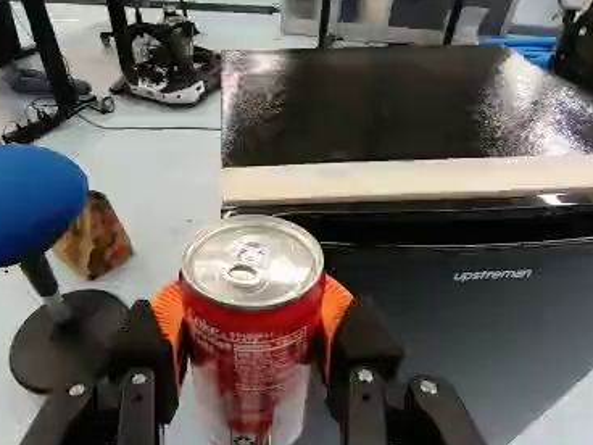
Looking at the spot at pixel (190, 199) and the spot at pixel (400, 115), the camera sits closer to the spot at pixel (400, 115).
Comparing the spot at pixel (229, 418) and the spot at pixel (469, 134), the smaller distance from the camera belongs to the spot at pixel (229, 418).
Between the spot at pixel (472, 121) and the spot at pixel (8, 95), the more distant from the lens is the spot at pixel (8, 95).
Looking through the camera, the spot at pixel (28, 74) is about 2336mm away.
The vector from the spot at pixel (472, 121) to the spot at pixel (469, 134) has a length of 31mm.
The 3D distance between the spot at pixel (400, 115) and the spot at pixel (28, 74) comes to 2795mm.
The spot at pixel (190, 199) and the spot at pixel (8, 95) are 1730mm apart.
